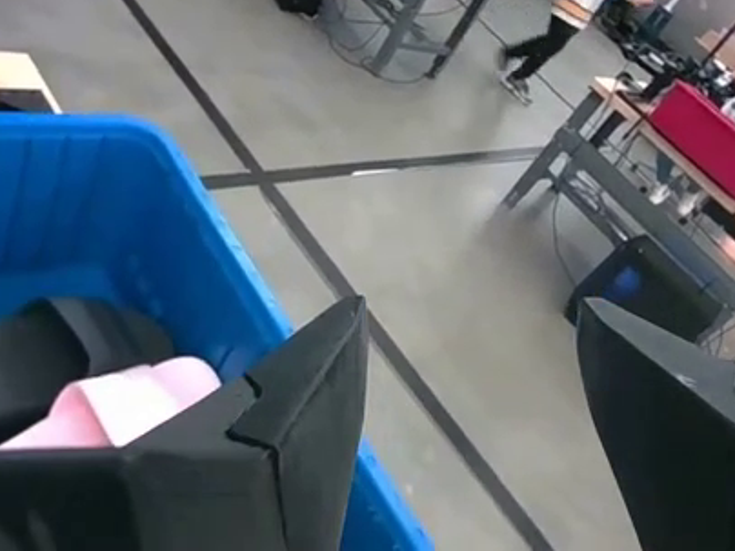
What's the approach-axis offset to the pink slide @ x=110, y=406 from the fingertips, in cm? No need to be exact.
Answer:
28 cm
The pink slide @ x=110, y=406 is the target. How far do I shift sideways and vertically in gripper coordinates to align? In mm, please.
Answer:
258 mm left / 239 mm down
